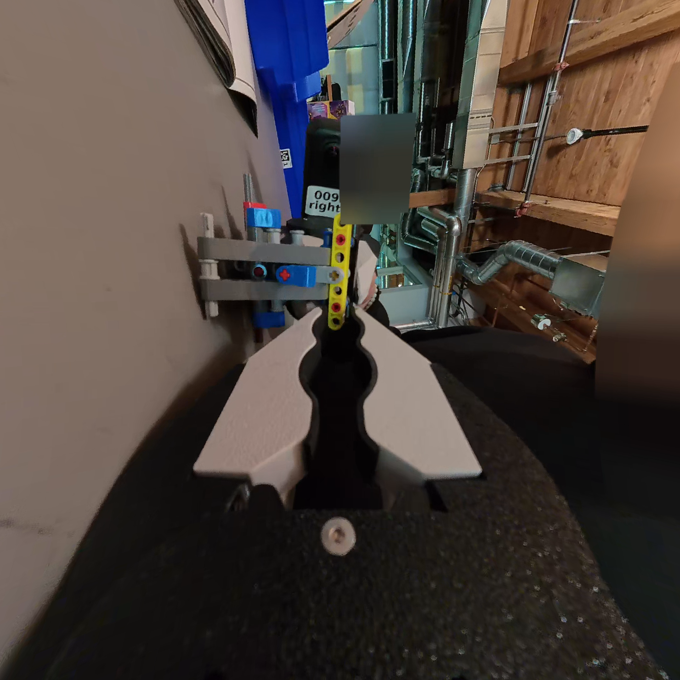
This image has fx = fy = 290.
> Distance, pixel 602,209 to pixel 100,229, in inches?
139.6 inches
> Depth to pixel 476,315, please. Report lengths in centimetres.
431.1 centimetres
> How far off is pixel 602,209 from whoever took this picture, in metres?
2.486 metres
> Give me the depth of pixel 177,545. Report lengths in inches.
1.9 inches
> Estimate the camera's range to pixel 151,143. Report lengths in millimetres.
97 millimetres
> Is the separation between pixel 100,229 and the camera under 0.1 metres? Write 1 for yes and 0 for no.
1
